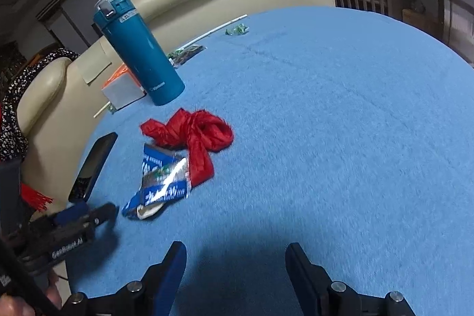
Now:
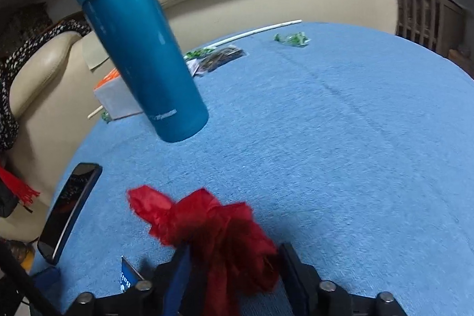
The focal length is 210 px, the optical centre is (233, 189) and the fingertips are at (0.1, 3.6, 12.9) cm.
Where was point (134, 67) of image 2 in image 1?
[138, 63]
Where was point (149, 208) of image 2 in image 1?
[153, 128]
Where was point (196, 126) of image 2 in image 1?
[178, 92]
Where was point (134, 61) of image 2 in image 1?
[138, 60]
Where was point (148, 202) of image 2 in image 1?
[152, 126]
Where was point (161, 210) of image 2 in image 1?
[161, 127]
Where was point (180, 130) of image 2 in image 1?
[168, 95]
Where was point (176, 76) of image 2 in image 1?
[162, 65]
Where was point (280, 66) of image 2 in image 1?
[228, 48]
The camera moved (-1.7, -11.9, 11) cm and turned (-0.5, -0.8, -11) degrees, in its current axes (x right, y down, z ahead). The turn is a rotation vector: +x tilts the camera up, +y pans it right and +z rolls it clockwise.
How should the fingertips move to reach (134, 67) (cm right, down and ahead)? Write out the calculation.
Same point in image 1: (138, 63)
Lens distortion: too large to triangulate
Depth: about 14.6 cm
Right of the camera: about -8.6 cm
Down from the camera: about -10.7 cm
Offset = (right, down, depth) - fingertips = (-8.6, -10.7, 14.6) - (0.1, 3.6, 12.9) = (-8.7, -14.3, 1.7) cm
Between the fingers? no
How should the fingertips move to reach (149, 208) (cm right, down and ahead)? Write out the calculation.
Same point in image 1: (153, 128)
Lens distortion: too large to triangulate
Depth: about 14.2 cm
Right of the camera: about -6.0 cm
Down from the camera: about 1.3 cm
Offset = (right, down, depth) - fingertips = (-6.0, 1.3, 14.2) - (0.1, 3.6, 12.9) = (-6.1, -2.3, 1.3) cm
Between the fingers? no
